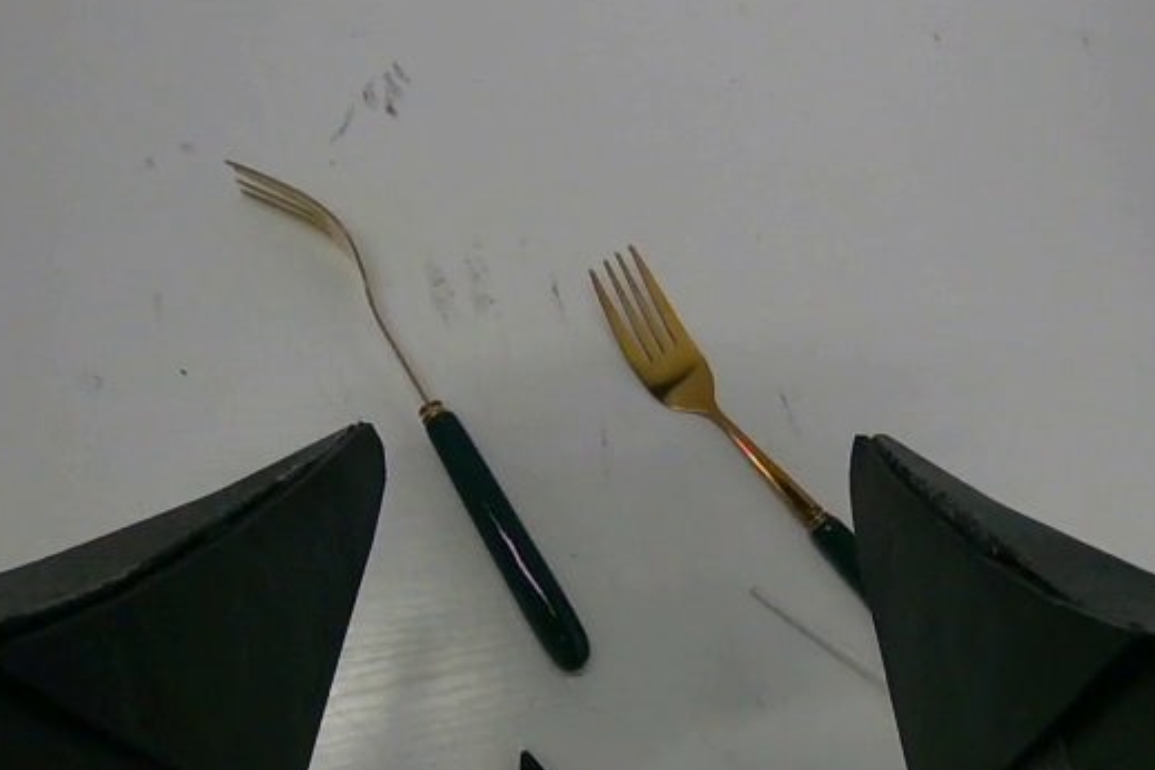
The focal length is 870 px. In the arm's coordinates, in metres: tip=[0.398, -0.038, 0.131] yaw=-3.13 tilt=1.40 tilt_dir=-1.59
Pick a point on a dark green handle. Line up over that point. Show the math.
Dark green handle: at (539, 595)
Going straight down, the gripper lands at: (557, 601)
Error right in the picture ≈ -0.005 m
Error up in the picture ≈ 0.002 m
Picture right, in the arm's axes = (cos(yaw), sin(yaw)) = (cos(-3.13), sin(-3.13)) = (-1.000, -0.012)
Picture up, in the arm's axes = (-sin(yaw), cos(yaw)) = (0.012, -1.000)
Move = error right × picture right + error up × picture up = -0.005 × (-1.000, -0.012) + 0.002 × (0.012, -1.000) = (0.005, -0.002) m
Target = tip + move = (0.398, -0.038) + (0.005, -0.002) = (0.403, -0.040) m
Length of the move = √(0.005² + (-0.002)²) = 0.005 m
Lined up before the move (within 0.02 m)? 0.005 < 0.02, so yes
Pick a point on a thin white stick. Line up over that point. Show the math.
Thin white stick: at (831, 646)
Going straight down, the gripper lands at: (557, 601)
Error right in the picture ≈ 0.083 m
Error up in the picture ≈ -0.007 m
Picture right, in the arm's axes = (cos(yaw), sin(yaw)) = (cos(-3.13), sin(-3.13)) = (-1.000, -0.012)
Picture up, in the arm's axes = (-sin(yaw), cos(yaw)) = (0.012, -1.000)
Move = error right × picture right + error up × picture up = 0.083 × (-1.000, -0.012) + (-0.007) × (0.012, -1.000) = (-0.083, 0.006) m
Target = tip + move = (0.398, -0.038) + (-0.083, 0.006) = (0.315, -0.032) m
Length of the move = √((-0.083)² + 0.006²) = 0.083 m
Lined up before the move (within 0.02 m)? 0.083 ≥ 0.02, so no
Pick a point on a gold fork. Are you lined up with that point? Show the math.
Gold fork: at (666, 361)
Going straight down, the gripper lands at: (557, 601)
Error right in the picture ≈ 0.031 m
Error up in the picture ≈ 0.081 m
Picture right, in the arm's axes = (cos(yaw), sin(yaw)) = (cos(-3.13), sin(-3.13)) = (-1.000, -0.012)
Picture up, in the arm's axes = (-sin(yaw), cos(yaw)) = (0.012, -1.000)
Move = error right × picture right + error up × picture up = 0.031 × (-1.000, -0.012) + 0.081 × (0.012, -1.000) = (-0.030, -0.081) m
Target = tip + move = (0.398, -0.038) + (-0.030, -0.081) = (0.368, -0.119) m
Length of the move = √((-0.030)² + (-0.081)²) = 0.086 m
Lined up (within 0.02 m)? 0.086 ≥ 0.02, so no
